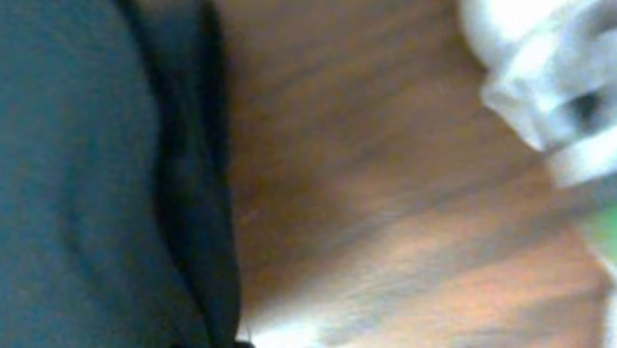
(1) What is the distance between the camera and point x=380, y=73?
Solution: Approximately 0.142 m.
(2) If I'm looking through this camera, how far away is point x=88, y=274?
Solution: 0.154 m, roughly.
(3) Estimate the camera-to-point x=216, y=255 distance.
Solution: Around 0.148 m.
